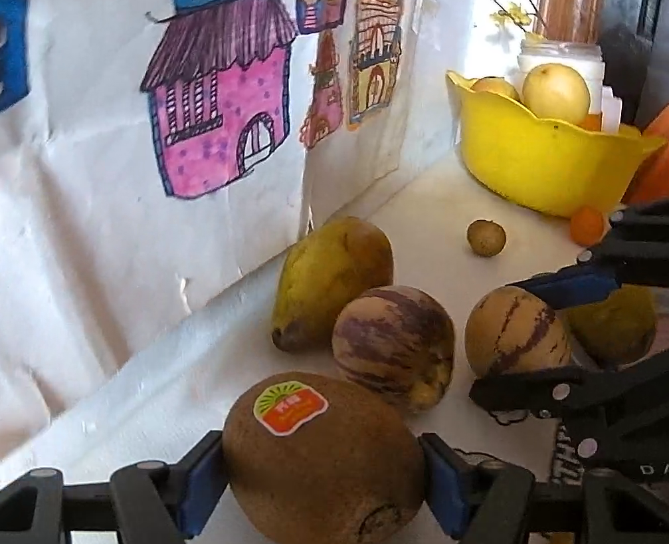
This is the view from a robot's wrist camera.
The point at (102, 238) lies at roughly 134mm from the camera.
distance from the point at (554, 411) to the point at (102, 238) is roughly 162mm
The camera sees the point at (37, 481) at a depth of 80mm.
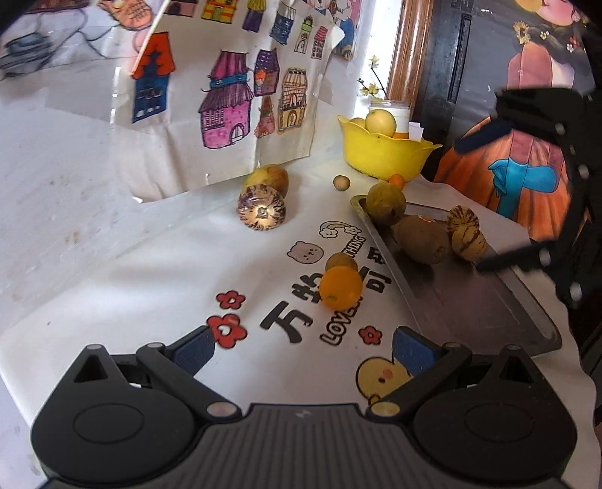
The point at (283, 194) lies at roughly 336mm from the camera.
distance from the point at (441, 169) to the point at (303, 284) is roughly 766mm
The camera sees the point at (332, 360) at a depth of 176mm.
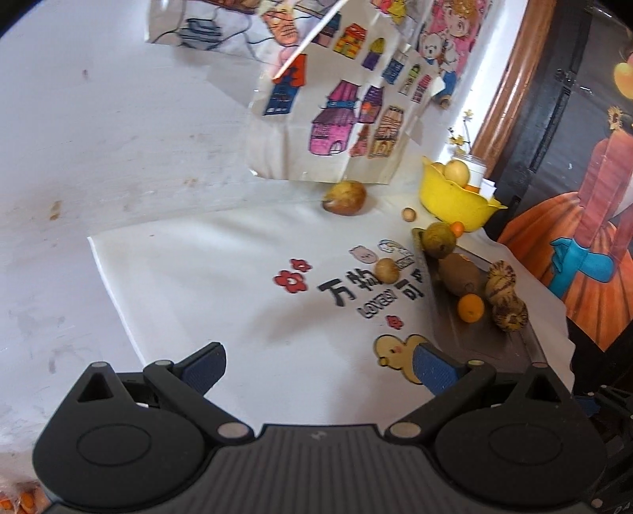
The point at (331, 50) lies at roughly 266mm from the camera.
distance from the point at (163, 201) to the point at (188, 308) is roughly 135mm
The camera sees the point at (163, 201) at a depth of 267mm.
